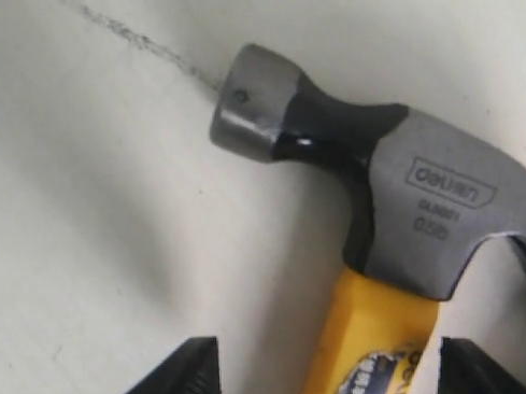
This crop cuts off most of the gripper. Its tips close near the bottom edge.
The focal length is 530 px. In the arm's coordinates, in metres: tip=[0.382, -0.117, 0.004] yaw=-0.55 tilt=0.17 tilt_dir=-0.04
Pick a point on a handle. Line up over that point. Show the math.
Handle: at (379, 325)
Going straight down, the gripper lands at: (332, 366)
Gap right in the picture ≈ 0.011 m
Gap up in the picture ≈ 0.010 m
Picture right, in the arm's axes = (cos(yaw), sin(yaw)) = (cos(-0.55), sin(-0.55)) = (0.853, -0.523)
Picture up, in the arm's axes = (-sin(yaw), cos(yaw)) = (0.523, 0.853)
Move = gap right × picture right + gap up × picture up = 0.011 × (0.853, -0.523) + 0.010 × (0.523, 0.853) = (0.015, 0.003) m
Goal = tip + move = (0.382, -0.117) + (0.015, 0.003) = (0.397, -0.114) m
Distance to move = √(0.015² + 0.003²) = 0.015 m
Lined up before the move (within 0.02 m)? 0.015 < 0.02, so yes
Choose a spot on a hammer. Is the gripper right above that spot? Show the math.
Hammer: at (434, 191)
Going straight down, the gripper lands at: (332, 366)
Gap right in the picture ≈ 0.022 m
Gap up in the picture ≈ 0.041 m
Picture right, in the arm's axes = (cos(yaw), sin(yaw)) = (cos(-0.55), sin(-0.55)) = (0.853, -0.523)
Picture up, in the arm's axes = (-sin(yaw), cos(yaw)) = (0.523, 0.853)
Move = gap right × picture right + gap up × picture up = 0.022 × (0.853, -0.523) + 0.041 × (0.523, 0.853) = (0.040, 0.023) m
Goal = tip + move = (0.382, -0.117) + (0.040, 0.023) = (0.422, -0.094) m
Distance to move = √(0.040² + 0.023²) = 0.046 m
Lined up (within 0.02 m)? 0.046 ≥ 0.02, so no
